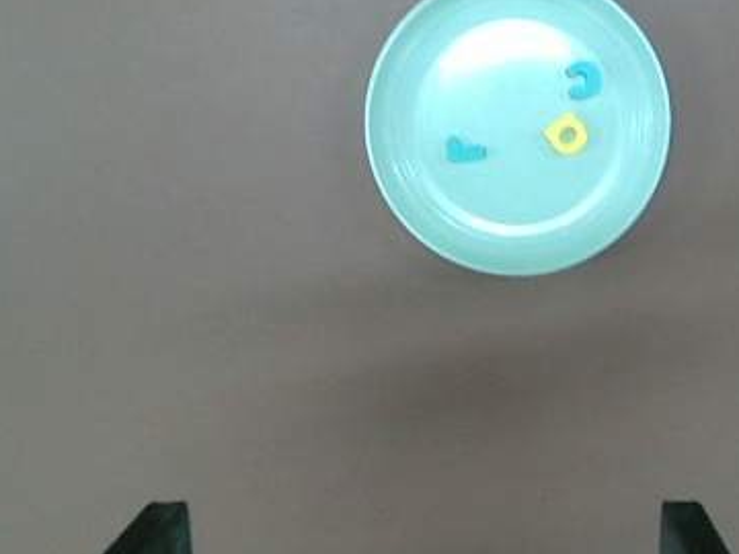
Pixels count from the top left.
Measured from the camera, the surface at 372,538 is 606mm away.
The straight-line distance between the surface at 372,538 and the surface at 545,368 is 182mm.
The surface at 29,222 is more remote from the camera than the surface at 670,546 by 452mm.
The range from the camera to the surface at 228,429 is 603mm.
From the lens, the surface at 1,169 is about 585mm away.
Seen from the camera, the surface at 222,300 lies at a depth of 582mm.
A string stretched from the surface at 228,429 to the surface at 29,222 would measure 202mm.
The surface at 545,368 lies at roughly 558mm from the camera.
